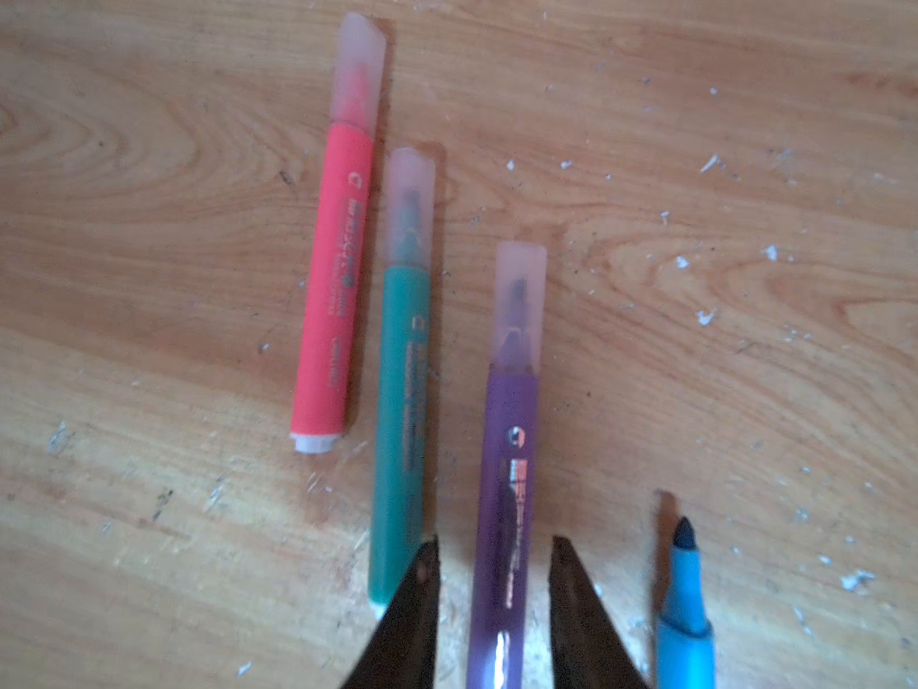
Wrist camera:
Input: distance from fingertips to the purple pen @ <507, 425>? Report lengths in centimetres.
Output: 4
